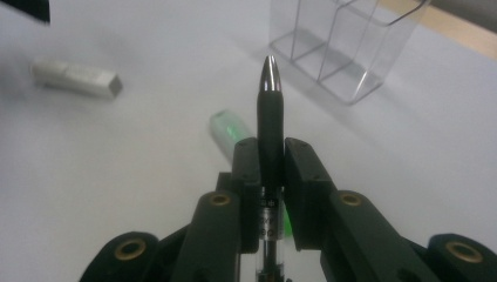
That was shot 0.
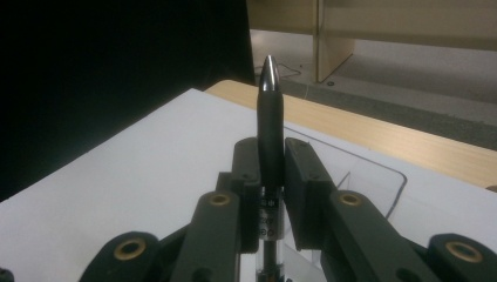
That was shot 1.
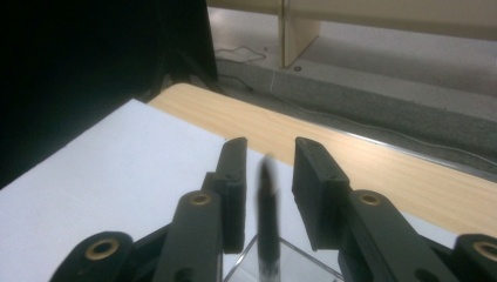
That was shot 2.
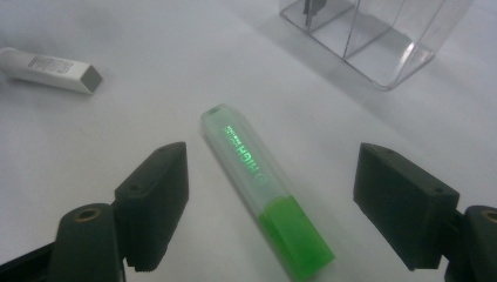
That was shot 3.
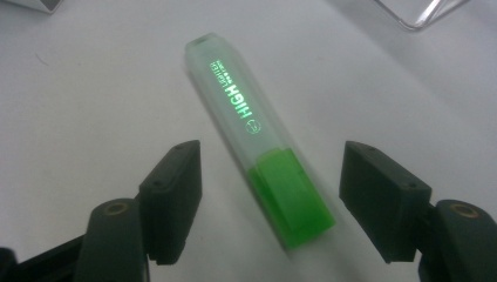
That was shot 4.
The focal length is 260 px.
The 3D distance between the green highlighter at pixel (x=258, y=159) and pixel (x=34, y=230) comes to 119 millimetres.
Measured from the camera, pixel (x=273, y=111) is 142 millimetres away.
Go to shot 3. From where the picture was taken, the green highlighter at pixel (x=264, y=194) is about 146 millimetres away.
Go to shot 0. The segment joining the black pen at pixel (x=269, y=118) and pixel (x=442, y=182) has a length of 195 millimetres.
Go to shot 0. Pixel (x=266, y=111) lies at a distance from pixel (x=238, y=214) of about 40 millimetres.
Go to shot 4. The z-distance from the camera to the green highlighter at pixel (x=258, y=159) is 119 millimetres.
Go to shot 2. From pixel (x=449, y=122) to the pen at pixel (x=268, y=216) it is 1523 millimetres.
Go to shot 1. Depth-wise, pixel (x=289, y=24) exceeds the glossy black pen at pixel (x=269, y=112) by 1633 millimetres.
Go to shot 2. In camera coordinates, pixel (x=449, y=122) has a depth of 1252 millimetres.
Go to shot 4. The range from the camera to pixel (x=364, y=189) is 83 millimetres.
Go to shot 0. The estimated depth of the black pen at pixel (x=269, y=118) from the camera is 88 millimetres.
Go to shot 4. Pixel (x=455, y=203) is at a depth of 65 millimetres.
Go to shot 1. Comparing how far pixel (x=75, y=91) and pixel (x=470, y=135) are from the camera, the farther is pixel (x=470, y=135).
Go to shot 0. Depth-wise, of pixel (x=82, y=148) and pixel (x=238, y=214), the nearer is pixel (x=238, y=214).
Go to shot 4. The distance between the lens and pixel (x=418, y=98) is 139 millimetres.
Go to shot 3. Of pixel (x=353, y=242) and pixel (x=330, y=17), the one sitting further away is pixel (x=330, y=17).
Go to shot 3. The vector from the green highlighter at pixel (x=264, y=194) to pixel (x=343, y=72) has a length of 120 millimetres.
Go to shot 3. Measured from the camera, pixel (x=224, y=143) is 165 millimetres away.
